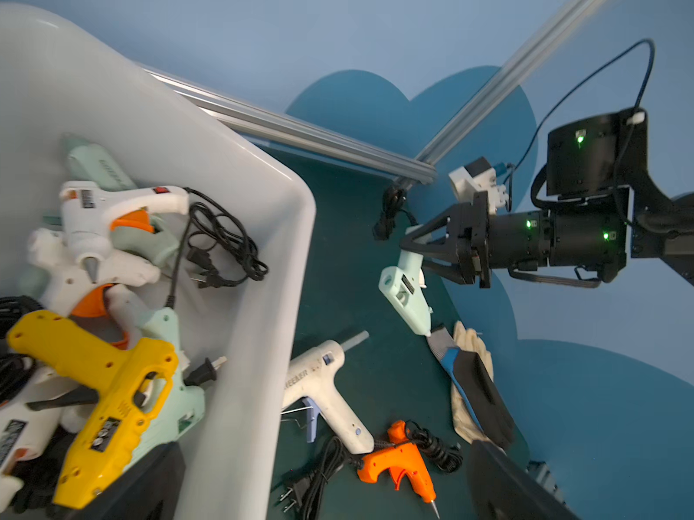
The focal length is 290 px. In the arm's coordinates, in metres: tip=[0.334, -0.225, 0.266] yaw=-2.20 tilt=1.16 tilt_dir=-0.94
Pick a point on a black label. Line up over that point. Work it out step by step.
Black label: pixel (14, 427)
Spot straight below the gripper: (175, 474)
Offset right in the picture: about -0.115 m
Offset up in the picture: about 0.022 m
Picture right, in the arm's axes = (cos(yaw), sin(yaw)) = (cos(-2.20), sin(-2.20)) = (-0.589, -0.808)
Picture up, in the arm's axes = (-sin(yaw), cos(yaw)) = (0.808, -0.589)
Move = offset right * picture right + offset up * picture up = -0.115 * (-0.589, -0.808) + 0.022 * (0.808, -0.589) = (0.086, 0.080) m
New position = tip + move = (0.334, -0.225) + (0.086, 0.080) = (0.420, -0.145) m
Distance to move = sqrt(0.086^2 + 0.080^2) = 0.117 m
Lined up before the move (within 0.02 m)? 0.117 >= 0.02, so no
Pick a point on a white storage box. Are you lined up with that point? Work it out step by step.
White storage box: pixel (20, 80)
Spot straight below the gripper: (175, 474)
Offset right in the picture: about -0.216 m
Offset up in the picture: about 0.270 m
Picture right, in the arm's axes = (cos(yaw), sin(yaw)) = (cos(-2.20), sin(-2.20)) = (-0.589, -0.808)
Picture up, in the arm's axes = (-sin(yaw), cos(yaw)) = (0.808, -0.589)
Move = offset right * picture right + offset up * picture up = -0.216 * (-0.589, -0.808) + 0.270 * (0.808, -0.589) = (0.345, 0.015) m
New position = tip + move = (0.334, -0.225) + (0.345, 0.015) = (0.679, -0.210) m
Distance to move = sqrt(0.345^2 + 0.015^2) = 0.345 m
Lined up (within 0.02 m)? 0.345 >= 0.02, so no
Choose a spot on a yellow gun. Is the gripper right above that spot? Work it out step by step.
Yellow gun: pixel (44, 336)
Spot straight below the gripper: (175, 474)
Offset right in the picture: about -0.121 m
Offset up in the picture: about 0.076 m
Picture right, in the arm's axes = (cos(yaw), sin(yaw)) = (cos(-2.20), sin(-2.20)) = (-0.589, -0.808)
Picture up, in the arm's axes = (-sin(yaw), cos(yaw)) = (0.808, -0.589)
Move = offset right * picture right + offset up * picture up = -0.121 * (-0.589, -0.808) + 0.076 * (0.808, -0.589) = (0.133, 0.053) m
New position = tip + move = (0.334, -0.225) + (0.133, 0.053) = (0.467, -0.172) m
Distance to move = sqrt(0.133^2 + 0.053^2) = 0.143 m
Lined up (within 0.02 m)? 0.143 >= 0.02, so no
